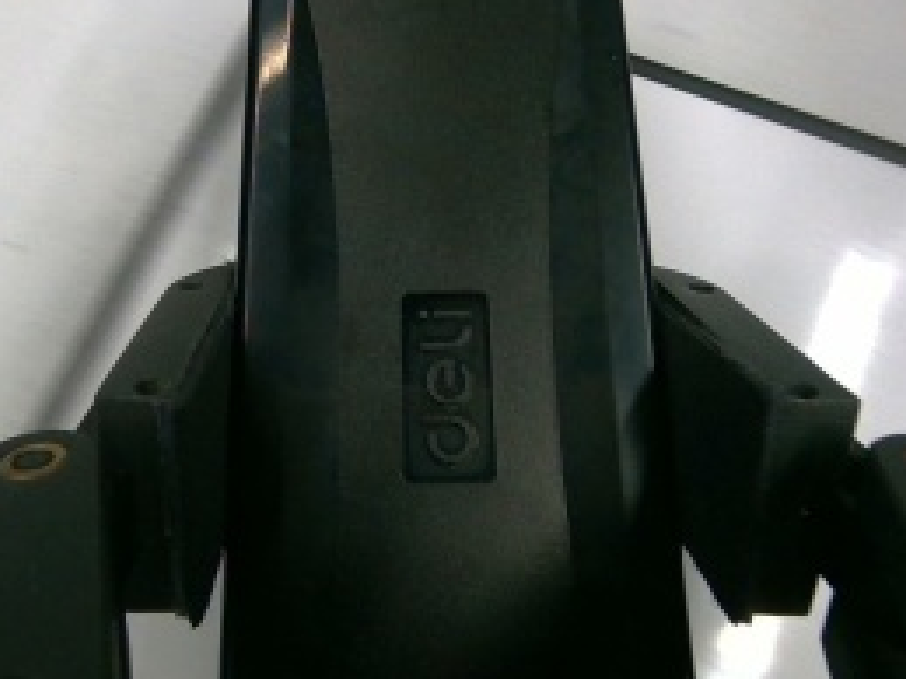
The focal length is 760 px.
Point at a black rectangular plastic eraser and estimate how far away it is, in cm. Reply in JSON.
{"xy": [456, 547], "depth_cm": 7.5}
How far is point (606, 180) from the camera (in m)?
0.08
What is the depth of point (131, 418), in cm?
6.7
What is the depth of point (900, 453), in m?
0.06
